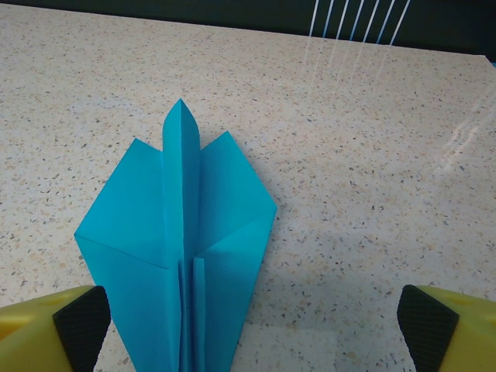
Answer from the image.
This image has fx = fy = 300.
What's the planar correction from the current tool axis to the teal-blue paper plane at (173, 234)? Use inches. left 1.8 in; down 1.2 in
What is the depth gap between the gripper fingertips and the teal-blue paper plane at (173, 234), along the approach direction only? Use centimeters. 8.0 cm
